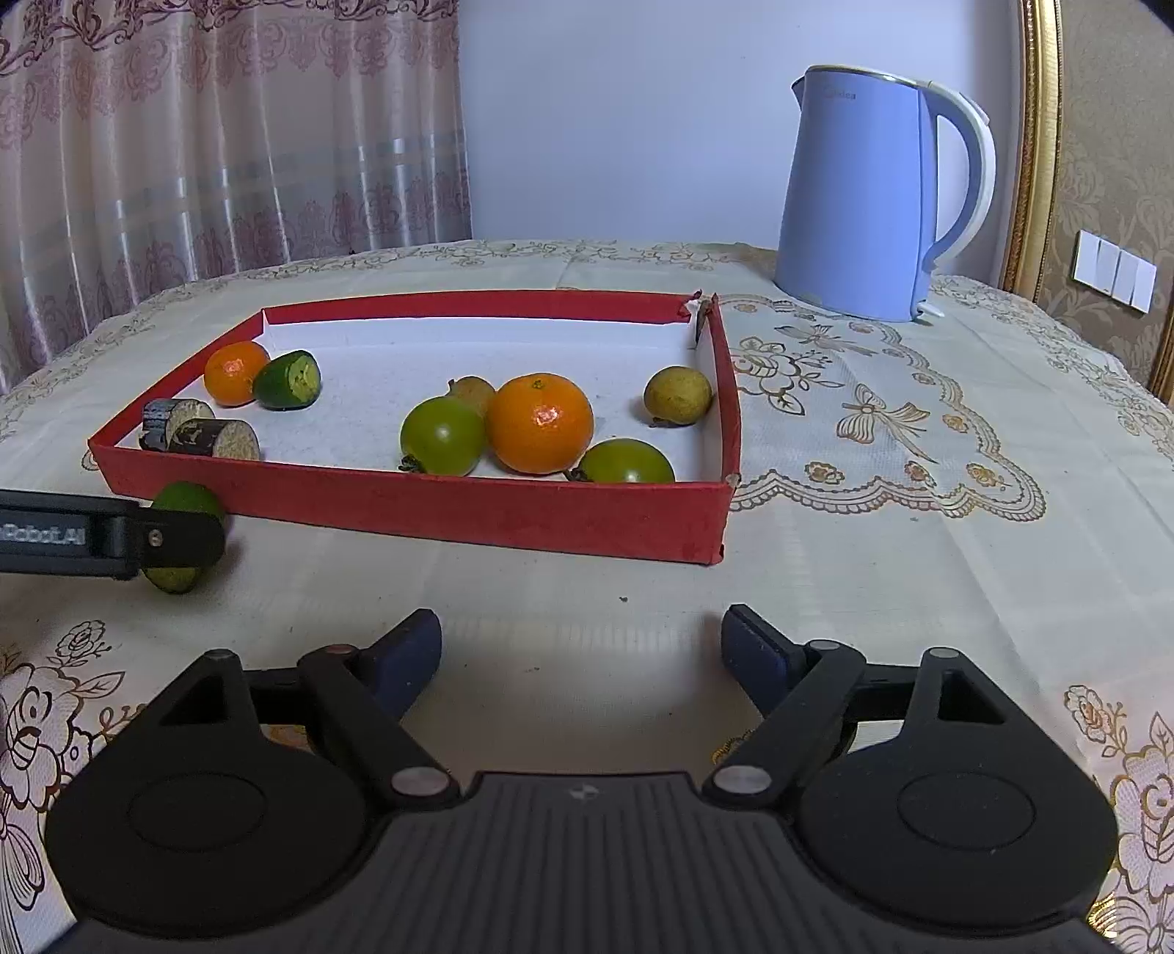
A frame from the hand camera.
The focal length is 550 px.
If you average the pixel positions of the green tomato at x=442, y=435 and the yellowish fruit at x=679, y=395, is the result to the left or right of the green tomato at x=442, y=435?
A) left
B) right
B
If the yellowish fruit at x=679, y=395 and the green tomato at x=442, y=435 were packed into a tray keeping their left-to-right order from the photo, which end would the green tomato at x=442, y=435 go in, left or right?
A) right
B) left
B
